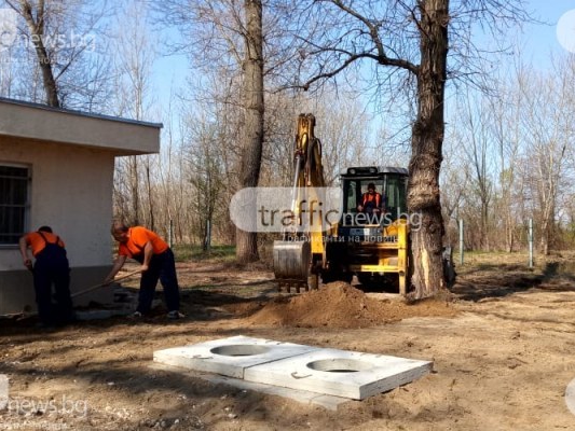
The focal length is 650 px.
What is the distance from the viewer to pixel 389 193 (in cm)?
1385

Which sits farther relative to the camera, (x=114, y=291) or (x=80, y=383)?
(x=114, y=291)

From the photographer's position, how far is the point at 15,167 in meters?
10.3

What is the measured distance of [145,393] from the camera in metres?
5.81

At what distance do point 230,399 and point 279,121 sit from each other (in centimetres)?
2524

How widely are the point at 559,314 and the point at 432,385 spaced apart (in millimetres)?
6212

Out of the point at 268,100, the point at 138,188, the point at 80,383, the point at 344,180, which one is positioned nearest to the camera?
the point at 80,383

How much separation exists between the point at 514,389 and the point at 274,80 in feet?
50.1

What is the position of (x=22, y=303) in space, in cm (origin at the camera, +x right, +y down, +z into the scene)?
(-414, 137, 1038)

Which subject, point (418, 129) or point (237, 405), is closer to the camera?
point (237, 405)

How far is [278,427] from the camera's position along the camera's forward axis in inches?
193

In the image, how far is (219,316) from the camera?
10686 mm

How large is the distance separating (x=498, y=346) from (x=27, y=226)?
734cm

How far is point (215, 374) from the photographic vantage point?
6263 millimetres

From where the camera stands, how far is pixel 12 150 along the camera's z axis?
33.4 ft

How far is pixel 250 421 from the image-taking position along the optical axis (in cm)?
503

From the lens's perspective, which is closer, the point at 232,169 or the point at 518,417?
the point at 518,417

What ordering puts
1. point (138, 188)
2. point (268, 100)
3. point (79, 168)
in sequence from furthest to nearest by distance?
point (138, 188) > point (268, 100) > point (79, 168)

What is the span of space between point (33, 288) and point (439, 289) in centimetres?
698

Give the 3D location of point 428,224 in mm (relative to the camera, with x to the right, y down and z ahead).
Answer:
(2605, 169, 11796)

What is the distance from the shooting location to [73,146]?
1092 centimetres

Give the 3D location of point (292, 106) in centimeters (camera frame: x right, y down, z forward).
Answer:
(27, -518, 3065)

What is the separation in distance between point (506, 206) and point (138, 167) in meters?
20.9
